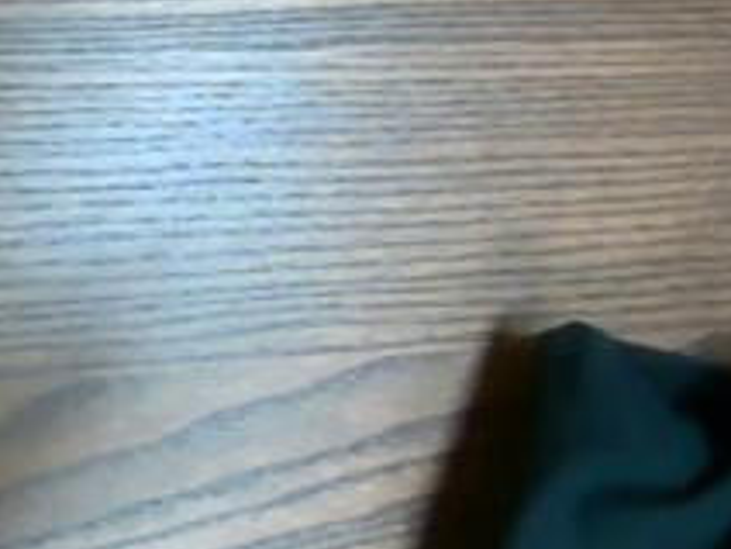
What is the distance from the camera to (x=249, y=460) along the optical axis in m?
0.297

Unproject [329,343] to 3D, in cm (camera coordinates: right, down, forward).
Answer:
(-1.1, 1.9, 30.2)

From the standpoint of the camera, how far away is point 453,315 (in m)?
0.314

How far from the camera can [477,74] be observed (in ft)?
1.024

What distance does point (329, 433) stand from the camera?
0.304 meters

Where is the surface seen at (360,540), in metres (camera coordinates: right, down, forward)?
(-0.002, 0.073, 0.309)

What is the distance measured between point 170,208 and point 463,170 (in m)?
0.081

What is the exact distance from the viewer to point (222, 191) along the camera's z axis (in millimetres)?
290

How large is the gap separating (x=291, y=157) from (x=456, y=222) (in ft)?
0.163

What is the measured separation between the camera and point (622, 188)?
0.329 meters

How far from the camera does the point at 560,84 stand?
321mm

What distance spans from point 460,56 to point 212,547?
0.481 feet

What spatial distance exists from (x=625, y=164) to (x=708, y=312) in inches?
1.98

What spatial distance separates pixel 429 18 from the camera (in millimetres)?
306

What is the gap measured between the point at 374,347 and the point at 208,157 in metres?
0.068

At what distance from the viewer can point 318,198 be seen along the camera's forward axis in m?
0.299

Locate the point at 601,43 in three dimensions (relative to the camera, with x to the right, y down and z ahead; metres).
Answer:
(0.062, -0.063, 0.324)
